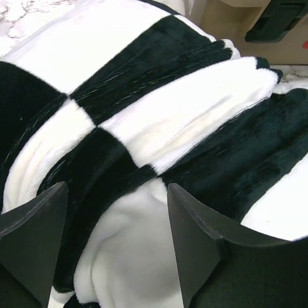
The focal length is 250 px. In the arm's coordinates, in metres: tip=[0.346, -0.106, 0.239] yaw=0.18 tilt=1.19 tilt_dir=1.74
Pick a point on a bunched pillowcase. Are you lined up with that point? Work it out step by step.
Bunched pillowcase: pixel (114, 109)
Spot straight below the gripper: (118, 197)
Gap right in the picture ≈ -0.004 m
Gap up in the picture ≈ 0.071 m
Picture right, in the arm's axes = (cos(yaw), sin(yaw)) = (cos(0.18), sin(0.18)) = (0.984, 0.179)
Picture up, in the arm's axes = (-sin(yaw), cos(yaw)) = (-0.179, 0.984)
Move = gap right * picture right + gap up * picture up = -0.004 * (0.984, 0.179) + 0.071 * (-0.179, 0.984) = (-0.017, 0.069) m
New position = tip + move = (0.346, -0.106) + (-0.017, 0.069) = (0.329, -0.037) m
Distance to move = sqrt((-0.017)^2 + 0.069^2) = 0.071 m
Lined up (within 0.02 m)? 0.071 >= 0.02, so no
